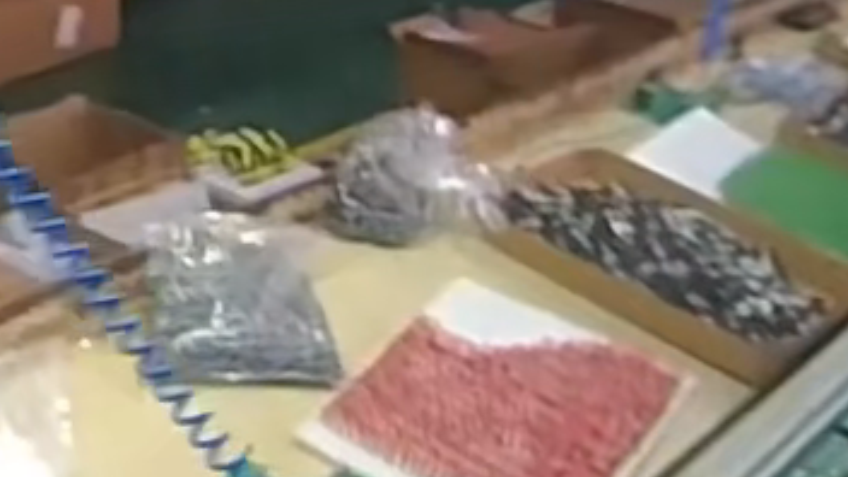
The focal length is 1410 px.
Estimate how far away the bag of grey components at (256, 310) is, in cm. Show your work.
Endpoints: (149, 315), (326, 315)
Actual size ≈ 13.9 cm
Size in pixels = 326 − 149 = 177 px
Distance = focal length × actual size / size in pixels = 1410 × 13.9 / 177 = 110.7 cm
